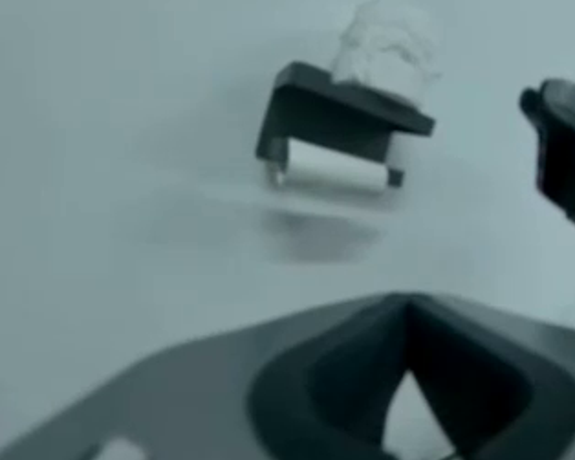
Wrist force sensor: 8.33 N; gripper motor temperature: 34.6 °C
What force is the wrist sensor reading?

The wrist force sensor reads 8.33 N.

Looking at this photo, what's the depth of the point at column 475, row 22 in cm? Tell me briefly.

Looks like 30.2 cm.

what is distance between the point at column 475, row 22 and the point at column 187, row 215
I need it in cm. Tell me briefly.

I get 52.5 cm.

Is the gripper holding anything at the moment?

No, it looks empty

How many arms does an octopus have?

An octopus has eight arms.

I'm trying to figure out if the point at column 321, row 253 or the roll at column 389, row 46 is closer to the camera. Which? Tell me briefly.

Pretty sure it's the roll at column 389, row 46.

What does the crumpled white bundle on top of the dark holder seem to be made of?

Thin paper or tissue

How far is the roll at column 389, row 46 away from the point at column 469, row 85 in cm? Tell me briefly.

That's roughly 25.3 cm.

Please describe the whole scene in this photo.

A dark holder with a thin white roll is set against a plain pale surface, and a crumpled white bundle sits on top of it. A dark gripper fills the bottom of the view, and part of another dark object shows at the right edge. The picture is slightly blurry and has a blue-green tint.

